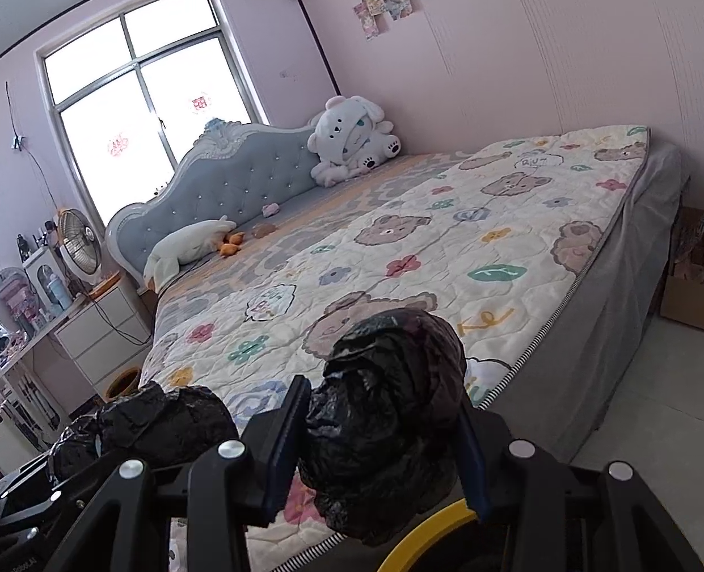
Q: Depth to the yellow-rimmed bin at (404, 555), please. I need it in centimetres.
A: 25.3
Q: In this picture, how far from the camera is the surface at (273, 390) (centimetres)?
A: 52.2
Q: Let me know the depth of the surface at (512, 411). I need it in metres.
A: 0.382
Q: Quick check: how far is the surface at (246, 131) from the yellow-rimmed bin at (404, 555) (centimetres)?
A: 254.2
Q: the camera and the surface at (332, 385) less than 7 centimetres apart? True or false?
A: False
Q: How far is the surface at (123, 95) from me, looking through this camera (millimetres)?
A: 1907
